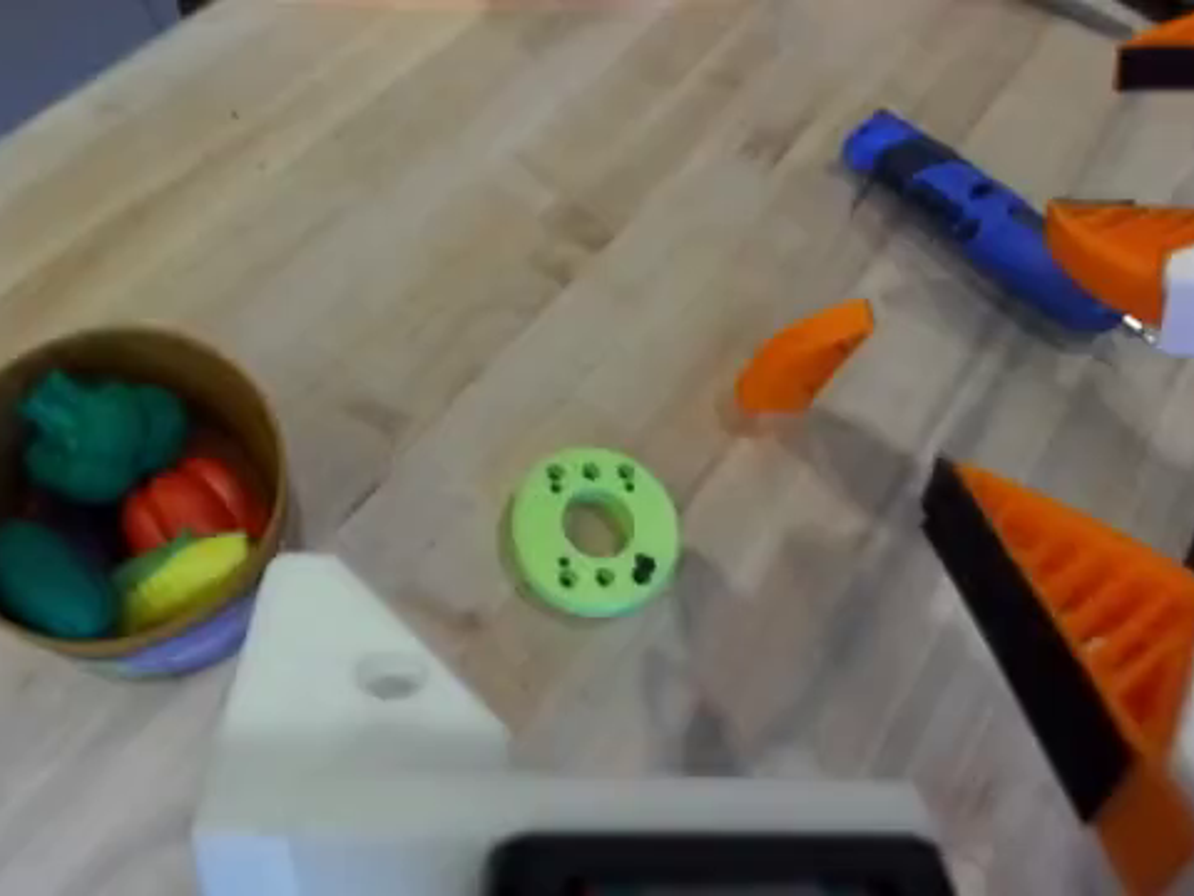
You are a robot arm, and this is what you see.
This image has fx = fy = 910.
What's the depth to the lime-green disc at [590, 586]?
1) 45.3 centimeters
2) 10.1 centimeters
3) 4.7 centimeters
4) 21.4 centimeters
1
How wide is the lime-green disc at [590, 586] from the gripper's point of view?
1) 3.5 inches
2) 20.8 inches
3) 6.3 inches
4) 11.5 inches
1
